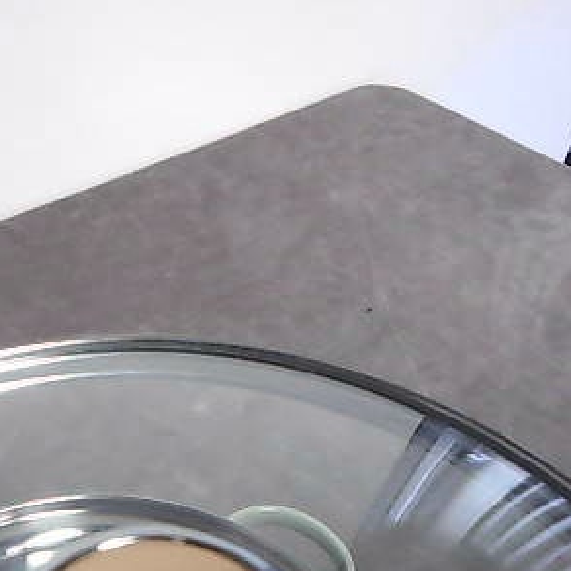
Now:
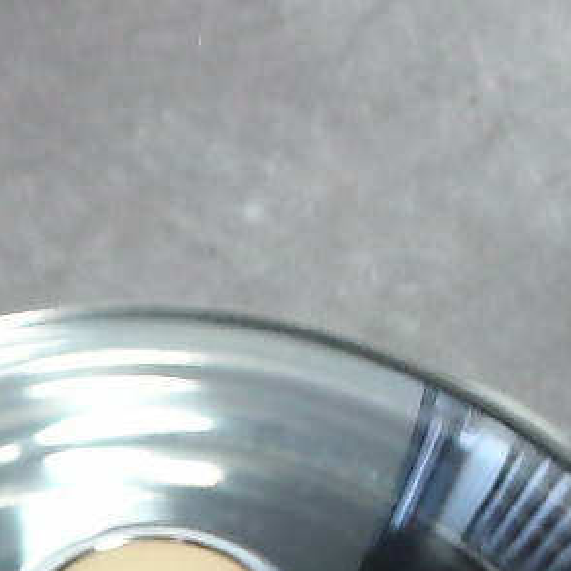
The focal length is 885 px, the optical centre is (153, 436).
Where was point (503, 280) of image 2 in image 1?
hidden
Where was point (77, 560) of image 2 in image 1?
moved
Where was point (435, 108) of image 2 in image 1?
[340, 316]
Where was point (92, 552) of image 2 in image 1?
moved
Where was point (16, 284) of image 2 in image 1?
[31, 451]
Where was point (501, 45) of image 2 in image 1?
[395, 267]
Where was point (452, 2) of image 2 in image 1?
[360, 235]
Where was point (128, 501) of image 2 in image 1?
out of view
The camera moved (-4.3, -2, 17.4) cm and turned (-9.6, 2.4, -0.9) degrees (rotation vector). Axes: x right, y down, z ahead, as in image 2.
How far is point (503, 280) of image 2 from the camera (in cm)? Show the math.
Match in image 1: hidden, so can't triangulate
Depth by eye: about 45.9 cm
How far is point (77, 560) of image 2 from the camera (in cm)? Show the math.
Match in image 1: it moved, so can't triangulate
Depth by eye: about 11.3 cm
